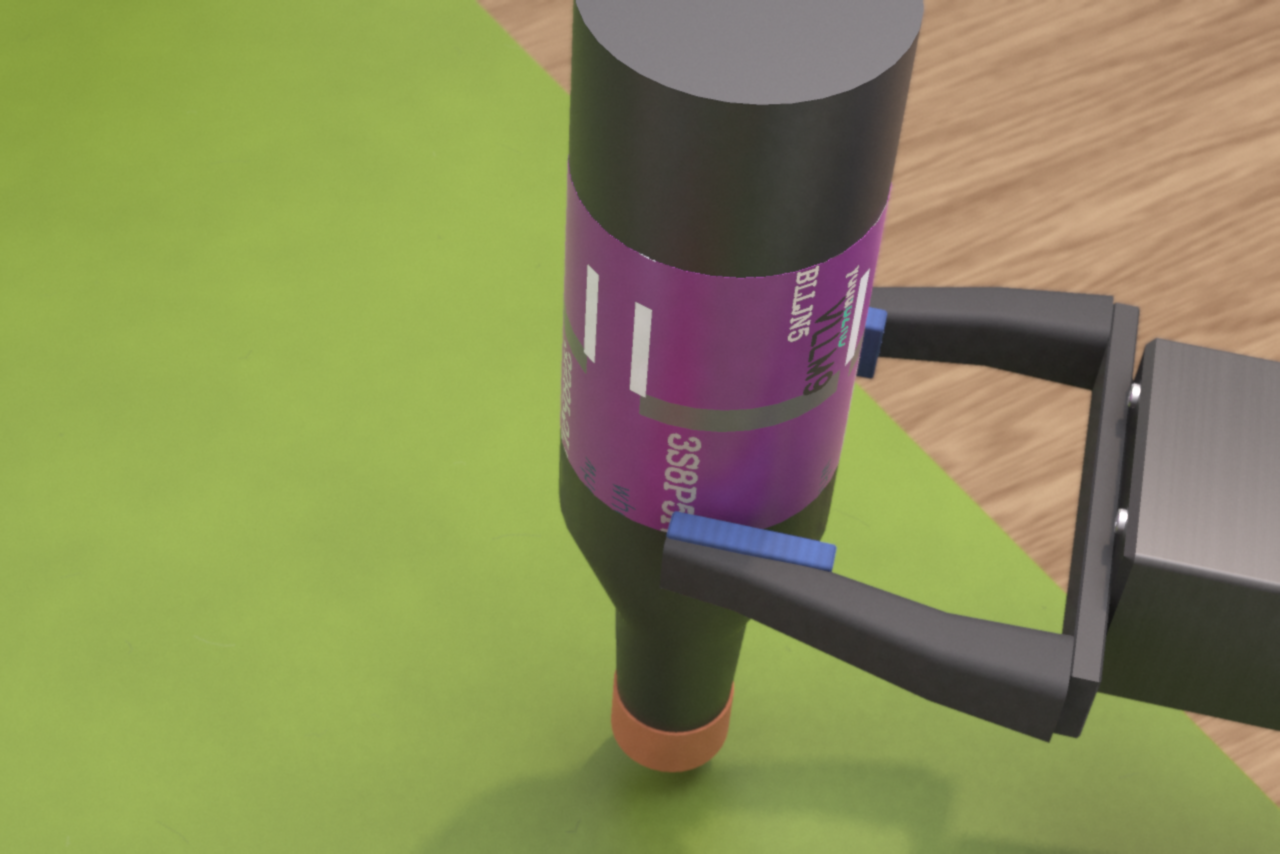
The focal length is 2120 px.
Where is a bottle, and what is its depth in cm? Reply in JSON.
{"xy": [714, 304], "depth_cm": 37.8}
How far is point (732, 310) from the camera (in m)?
0.379
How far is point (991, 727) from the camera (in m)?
0.553
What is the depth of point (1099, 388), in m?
0.457
